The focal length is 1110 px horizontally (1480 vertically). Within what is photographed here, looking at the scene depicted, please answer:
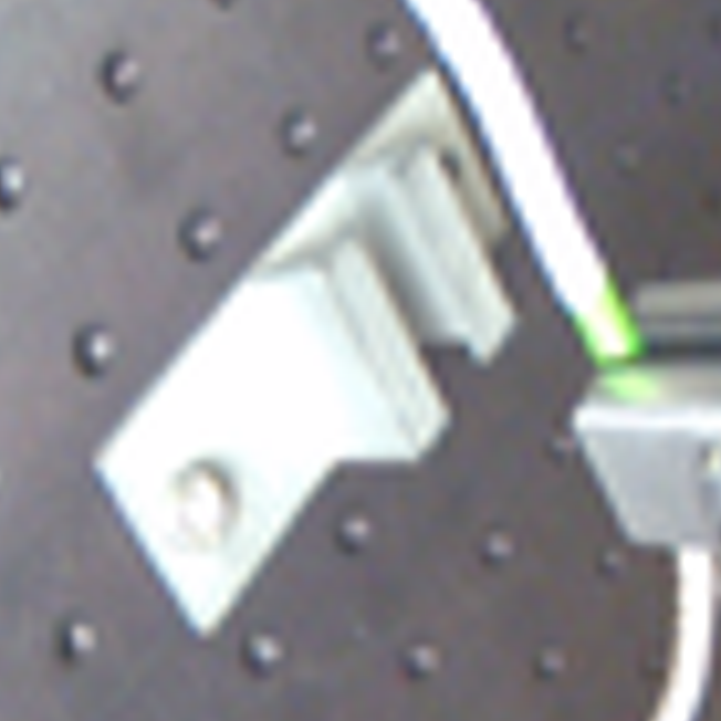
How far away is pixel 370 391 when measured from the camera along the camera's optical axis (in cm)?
17.4

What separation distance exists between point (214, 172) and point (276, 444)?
3.6 centimetres

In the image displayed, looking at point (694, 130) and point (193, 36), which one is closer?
point (193, 36)

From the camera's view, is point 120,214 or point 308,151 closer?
point 120,214

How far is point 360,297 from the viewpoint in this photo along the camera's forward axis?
0.553ft

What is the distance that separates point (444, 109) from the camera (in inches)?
8.34

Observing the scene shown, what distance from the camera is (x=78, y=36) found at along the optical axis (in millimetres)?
173

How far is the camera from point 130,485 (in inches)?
6.79

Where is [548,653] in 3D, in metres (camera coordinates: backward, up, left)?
(-0.229, -0.046, -0.040)

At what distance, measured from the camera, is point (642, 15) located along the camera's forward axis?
0.252 m

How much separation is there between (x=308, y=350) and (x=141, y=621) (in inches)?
1.68

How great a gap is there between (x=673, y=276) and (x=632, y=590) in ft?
0.187

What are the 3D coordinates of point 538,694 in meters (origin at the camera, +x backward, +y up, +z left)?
(-0.225, -0.052, -0.037)

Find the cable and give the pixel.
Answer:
(444, 26)

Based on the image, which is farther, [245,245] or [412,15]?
[412,15]

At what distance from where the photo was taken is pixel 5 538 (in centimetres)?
16.3

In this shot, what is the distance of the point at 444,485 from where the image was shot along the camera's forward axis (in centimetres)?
21.2
